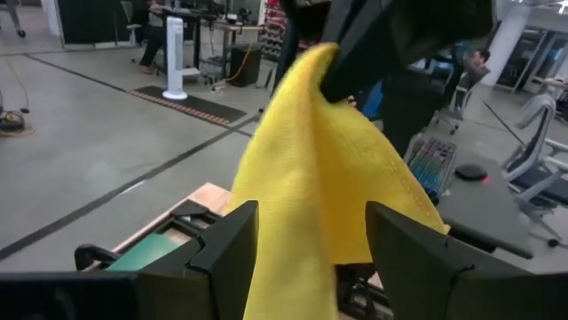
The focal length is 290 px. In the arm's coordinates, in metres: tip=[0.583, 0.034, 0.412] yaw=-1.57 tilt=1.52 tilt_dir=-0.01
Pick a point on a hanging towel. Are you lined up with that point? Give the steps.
Hanging towel: pixel (310, 178)
Spot straight below the gripper: (313, 212)
Offset right in the image ≈ -0.004 m
Offset up in the image ≈ 0.005 m
Image right, in the arm's axes = (cos(yaw), sin(yaw)) = (cos(-1.57), sin(-1.57)) = (0.001, -1.000)
Image up, in the arm's axes = (-sin(yaw), cos(yaw)) = (1.000, 0.001)
Move = offset right × image right + offset up × image up = -0.004 × (0.001, -1.000) + 0.005 × (1.000, 0.001) = (0.005, 0.004) m
Target = tip + move = (0.583, 0.034) + (0.005, 0.004) = (0.588, 0.038) m
Length of the move = √(0.005² + 0.004²) = 0.006 m
Lined up (within 0.02 m)? 0.006 < 0.02, so yes
